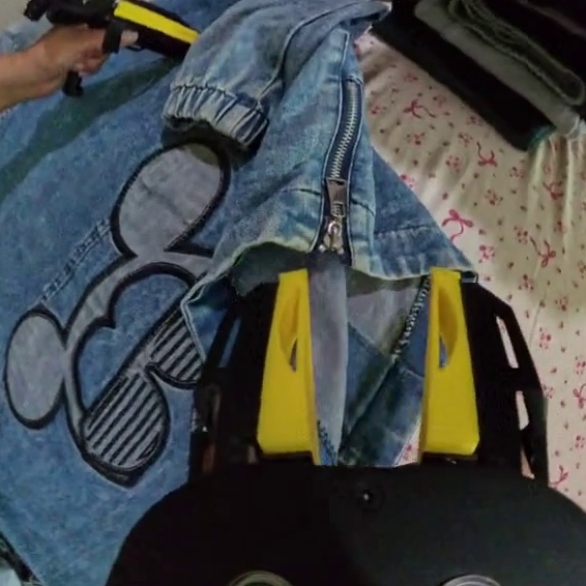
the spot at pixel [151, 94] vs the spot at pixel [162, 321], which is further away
The spot at pixel [151, 94].
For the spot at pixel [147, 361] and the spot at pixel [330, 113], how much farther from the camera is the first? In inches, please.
1.3 inches.
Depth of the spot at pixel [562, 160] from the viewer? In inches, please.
9.1 inches.
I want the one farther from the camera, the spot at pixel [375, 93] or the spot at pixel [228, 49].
The spot at pixel [375, 93].
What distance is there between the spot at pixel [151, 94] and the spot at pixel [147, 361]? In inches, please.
10.9 inches.
